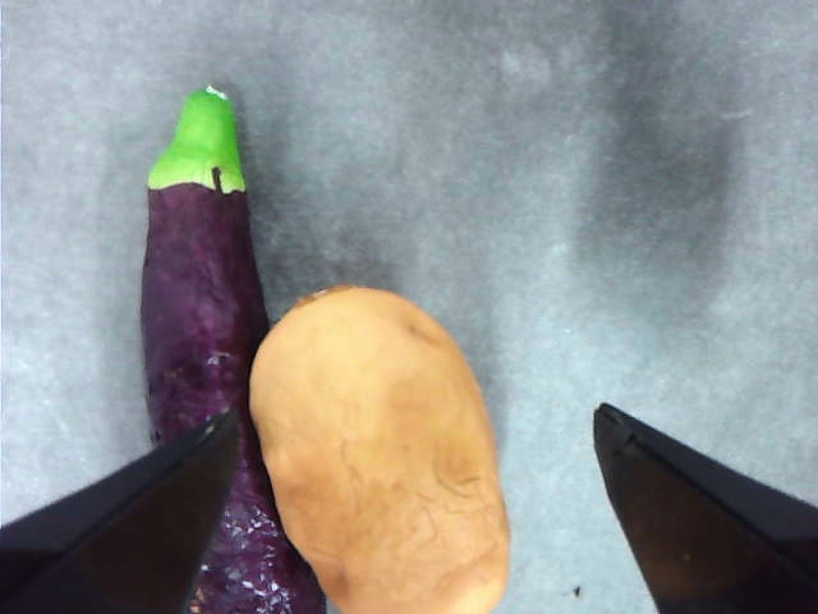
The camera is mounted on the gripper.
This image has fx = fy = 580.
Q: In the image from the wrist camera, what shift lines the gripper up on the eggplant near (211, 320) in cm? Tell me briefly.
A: Just 5.5 centimetres to the left and 1.4 centimetres up.
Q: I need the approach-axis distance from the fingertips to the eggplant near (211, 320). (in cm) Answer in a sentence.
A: I'd say 2.9 centimetres.
